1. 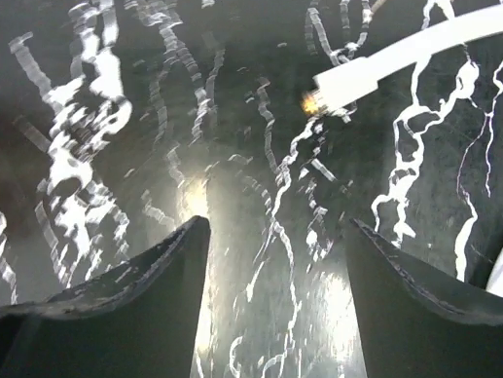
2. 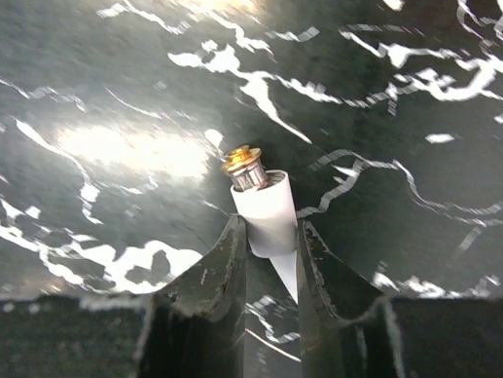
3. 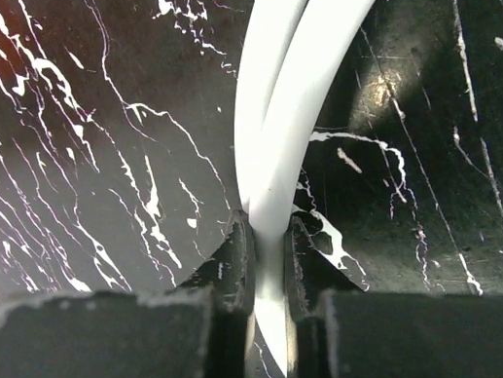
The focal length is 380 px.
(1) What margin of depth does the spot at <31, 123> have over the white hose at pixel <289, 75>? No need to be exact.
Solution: 13cm
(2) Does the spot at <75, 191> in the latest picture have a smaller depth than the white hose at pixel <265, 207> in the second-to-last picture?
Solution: Nope
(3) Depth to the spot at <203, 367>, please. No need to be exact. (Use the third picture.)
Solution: 5cm
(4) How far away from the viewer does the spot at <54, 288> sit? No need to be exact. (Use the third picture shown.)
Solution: 33cm
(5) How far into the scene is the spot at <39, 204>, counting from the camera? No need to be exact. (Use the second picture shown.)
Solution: 17cm
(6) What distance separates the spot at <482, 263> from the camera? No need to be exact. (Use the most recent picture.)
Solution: 12cm
